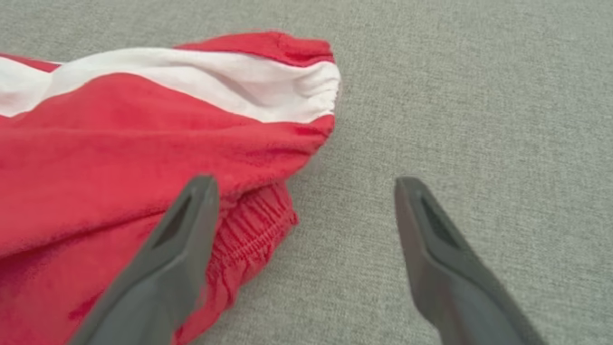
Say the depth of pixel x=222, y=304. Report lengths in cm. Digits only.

16.1

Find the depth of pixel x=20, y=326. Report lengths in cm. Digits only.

14.2

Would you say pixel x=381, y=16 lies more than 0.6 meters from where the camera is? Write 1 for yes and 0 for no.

0

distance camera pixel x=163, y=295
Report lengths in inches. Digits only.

3.0

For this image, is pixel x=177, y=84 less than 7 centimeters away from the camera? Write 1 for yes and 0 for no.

0

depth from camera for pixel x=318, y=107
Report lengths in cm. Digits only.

16.4

